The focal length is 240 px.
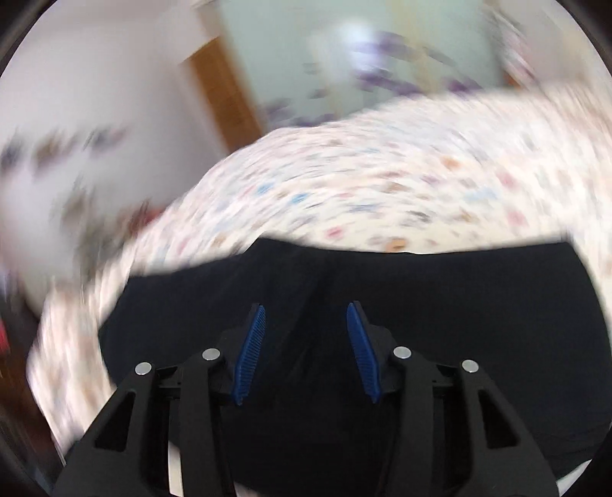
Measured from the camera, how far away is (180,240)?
509 millimetres

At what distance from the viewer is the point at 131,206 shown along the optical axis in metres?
1.901

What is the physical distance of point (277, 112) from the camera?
2024mm

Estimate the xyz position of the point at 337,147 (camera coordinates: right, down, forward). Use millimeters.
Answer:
(96, -308, 669)

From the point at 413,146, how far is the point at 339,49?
1718mm

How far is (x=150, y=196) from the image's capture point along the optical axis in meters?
2.111

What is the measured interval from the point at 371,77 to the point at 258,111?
1.154 metres

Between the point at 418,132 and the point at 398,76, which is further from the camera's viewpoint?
the point at 398,76

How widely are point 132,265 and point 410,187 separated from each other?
2.053ft

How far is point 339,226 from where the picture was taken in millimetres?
321

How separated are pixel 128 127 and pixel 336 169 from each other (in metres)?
2.592

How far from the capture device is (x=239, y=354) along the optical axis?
0.076 m

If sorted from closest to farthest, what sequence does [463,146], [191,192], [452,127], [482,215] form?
[482,215], [463,146], [452,127], [191,192]

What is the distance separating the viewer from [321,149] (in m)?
0.686

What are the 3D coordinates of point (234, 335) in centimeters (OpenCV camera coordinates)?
(-2.9, 3.5, 8.7)

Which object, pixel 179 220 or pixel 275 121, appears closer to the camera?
pixel 179 220

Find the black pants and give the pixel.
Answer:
(459, 306)

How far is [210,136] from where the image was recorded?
9.590 feet
